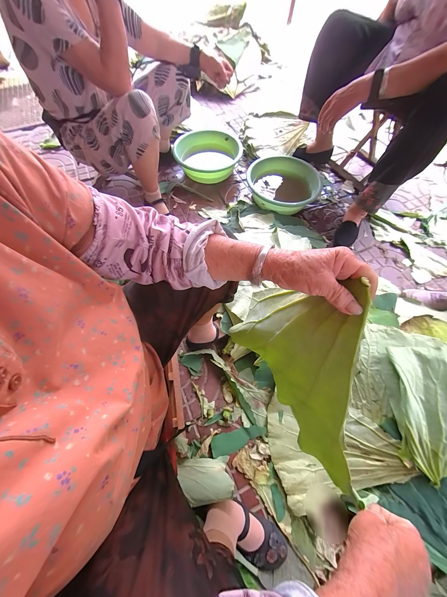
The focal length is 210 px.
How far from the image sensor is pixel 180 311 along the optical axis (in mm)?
388

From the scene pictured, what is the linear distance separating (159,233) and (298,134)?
1203mm

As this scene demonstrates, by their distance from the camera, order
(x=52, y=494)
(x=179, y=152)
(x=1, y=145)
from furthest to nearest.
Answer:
1. (x=179, y=152)
2. (x=1, y=145)
3. (x=52, y=494)

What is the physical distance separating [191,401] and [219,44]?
2211 millimetres

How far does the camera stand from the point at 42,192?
19.8cm

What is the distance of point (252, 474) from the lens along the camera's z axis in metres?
0.56

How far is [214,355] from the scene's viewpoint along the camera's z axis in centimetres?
69.4

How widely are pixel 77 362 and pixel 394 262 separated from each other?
1.15 metres

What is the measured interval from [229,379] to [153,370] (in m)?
0.36

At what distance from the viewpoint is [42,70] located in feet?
2.11

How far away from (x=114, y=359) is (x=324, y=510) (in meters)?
0.66

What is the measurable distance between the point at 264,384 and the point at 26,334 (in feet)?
1.97

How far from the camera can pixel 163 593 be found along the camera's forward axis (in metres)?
0.22

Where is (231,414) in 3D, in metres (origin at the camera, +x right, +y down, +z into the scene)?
(0.025, 0.361, 0.635)

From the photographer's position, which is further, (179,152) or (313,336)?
(179,152)

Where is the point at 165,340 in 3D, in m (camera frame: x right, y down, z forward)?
(-0.116, 0.086, 0.414)

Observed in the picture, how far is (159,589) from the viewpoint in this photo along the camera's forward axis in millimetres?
218

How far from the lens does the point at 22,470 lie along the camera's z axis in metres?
0.14

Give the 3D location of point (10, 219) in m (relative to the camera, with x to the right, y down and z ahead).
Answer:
(-0.180, -0.067, 0.176)

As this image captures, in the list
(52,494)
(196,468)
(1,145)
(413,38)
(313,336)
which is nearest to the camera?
(52,494)

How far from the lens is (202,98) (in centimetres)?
145.3

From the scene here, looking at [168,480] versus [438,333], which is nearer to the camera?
[168,480]
